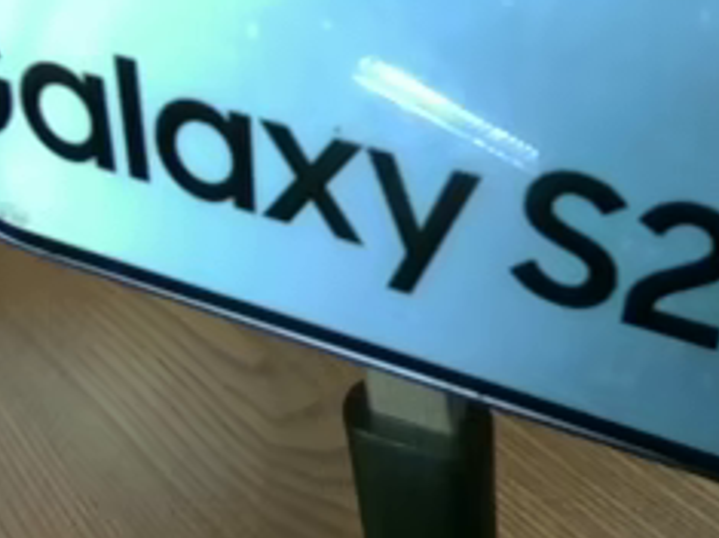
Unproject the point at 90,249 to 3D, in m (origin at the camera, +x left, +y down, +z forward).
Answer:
(0.018, -0.001, 0.069)

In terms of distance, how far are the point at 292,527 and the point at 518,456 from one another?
117 millimetres

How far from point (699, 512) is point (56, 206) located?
284mm

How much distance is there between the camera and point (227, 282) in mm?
65

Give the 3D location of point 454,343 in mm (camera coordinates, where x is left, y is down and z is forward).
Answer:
(-6, 5, 60)

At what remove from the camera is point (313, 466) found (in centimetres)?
42.3

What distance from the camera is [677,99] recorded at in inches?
1.84

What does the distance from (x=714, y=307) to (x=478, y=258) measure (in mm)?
13

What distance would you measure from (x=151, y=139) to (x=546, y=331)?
2.6 centimetres

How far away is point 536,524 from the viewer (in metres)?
0.347

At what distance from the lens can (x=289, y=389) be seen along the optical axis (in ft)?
1.442

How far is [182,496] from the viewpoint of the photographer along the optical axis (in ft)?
1.560

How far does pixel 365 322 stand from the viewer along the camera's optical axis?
62mm

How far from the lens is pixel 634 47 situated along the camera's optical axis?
0.153 ft

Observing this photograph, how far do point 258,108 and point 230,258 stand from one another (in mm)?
11

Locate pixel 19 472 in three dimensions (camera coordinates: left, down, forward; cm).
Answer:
(18.5, 11.2, 56.8)

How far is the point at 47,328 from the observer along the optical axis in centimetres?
57.4
